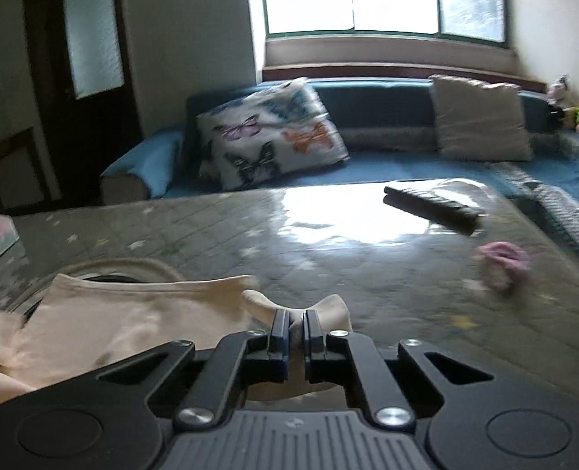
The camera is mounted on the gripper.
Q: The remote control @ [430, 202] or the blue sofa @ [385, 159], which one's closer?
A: the remote control
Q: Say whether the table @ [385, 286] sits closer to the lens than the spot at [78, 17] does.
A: yes
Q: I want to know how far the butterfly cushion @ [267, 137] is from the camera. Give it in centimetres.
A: 147.6 cm
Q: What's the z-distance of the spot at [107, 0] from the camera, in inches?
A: 67.9 in
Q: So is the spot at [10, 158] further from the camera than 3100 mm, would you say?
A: no
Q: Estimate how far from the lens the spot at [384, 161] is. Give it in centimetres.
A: 157.9 cm
